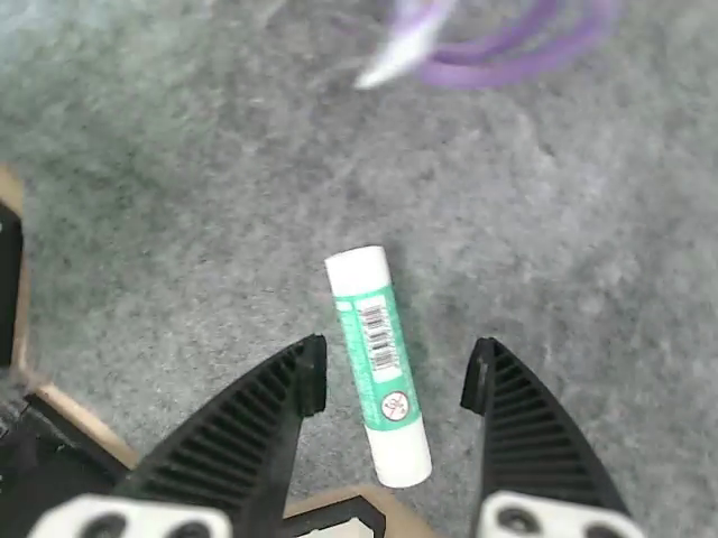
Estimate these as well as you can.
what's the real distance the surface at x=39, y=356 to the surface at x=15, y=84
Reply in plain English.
Best guess: 9.7 cm.
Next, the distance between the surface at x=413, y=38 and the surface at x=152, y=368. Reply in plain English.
Roughly 14.8 cm in a straight line.
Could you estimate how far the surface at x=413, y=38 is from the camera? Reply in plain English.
About 17.1 cm.
